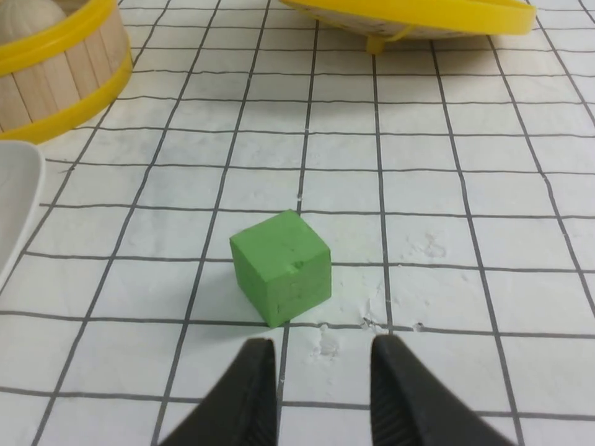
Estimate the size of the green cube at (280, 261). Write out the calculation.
Real span ≈ 4.4 cm
Opposite edges: (259, 223), (308, 309)
Span in the image = √((308 - 259)² + (309 - 223)²) = 99 px
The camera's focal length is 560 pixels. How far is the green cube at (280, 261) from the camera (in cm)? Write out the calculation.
Distance from the camera = focal length × real span / span in the image = 560 × 4.4 / 99 = 24.9 cm
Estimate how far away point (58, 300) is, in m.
0.263
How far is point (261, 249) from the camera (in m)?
0.237
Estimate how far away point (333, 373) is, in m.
0.229
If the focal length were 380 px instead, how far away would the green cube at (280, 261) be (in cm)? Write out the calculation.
Distance from the camera = focal length × real span / span in the image = 380 × 4.4 / 99 = 16.9 cm
